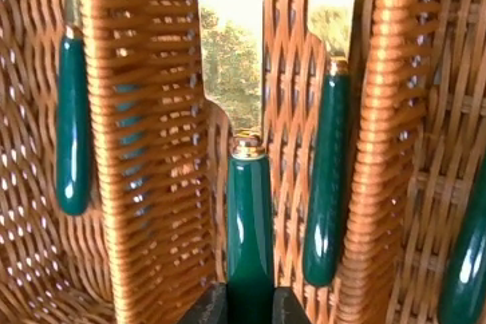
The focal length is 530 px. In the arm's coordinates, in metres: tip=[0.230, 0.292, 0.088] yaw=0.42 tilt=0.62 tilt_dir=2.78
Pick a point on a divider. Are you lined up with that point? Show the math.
Divider: at (147, 114)
Spot straight below the gripper: (250, 297)
Offset right in the picture ≈ -0.058 m
Offset up in the picture ≈ 0.039 m
Picture right, in the arm's axes = (cos(yaw), sin(yaw)) = (cos(0.42), sin(0.42)) = (0.913, 0.408)
Picture up, in the arm's axes = (-sin(yaw), cos(yaw)) = (-0.408, 0.913)
Move = offset right × picture right + offset up × picture up = -0.058 × (0.913, 0.408) + 0.039 × (-0.408, 0.913) = (-0.069, 0.012) m
Target = tip + move = (0.230, 0.292) + (-0.069, 0.012) = (0.161, 0.304) m
Length of the move = √((-0.069)² + 0.012²) = 0.070 m
Lined up (within 0.02 m)? 0.070 ≥ 0.02, so no
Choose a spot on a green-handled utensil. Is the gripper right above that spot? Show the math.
Green-handled utensil: at (248, 221)
Spot straight below the gripper: (250, 297)
Offset right in the picture ≈ 0.002 m
Offset up in the picture ≈ 0.027 m
Picture right, in the arm's axes = (cos(yaw), sin(yaw)) = (cos(0.42), sin(0.42)) = (0.913, 0.408)
Picture up, in the arm's axes = (-sin(yaw), cos(yaw)) = (-0.408, 0.913)
Move = offset right × picture right + offset up × picture up = 0.002 × (0.913, 0.408) + 0.027 × (-0.408, 0.913) = (-0.009, 0.025) m
Target = tip + move = (0.230, 0.292) + (-0.009, 0.025) = (0.221, 0.317) m
Length of the move = √((-0.009)² + 0.025²) = 0.027 m
Lined up (within 0.02 m)? 0.027 ≥ 0.02, so no
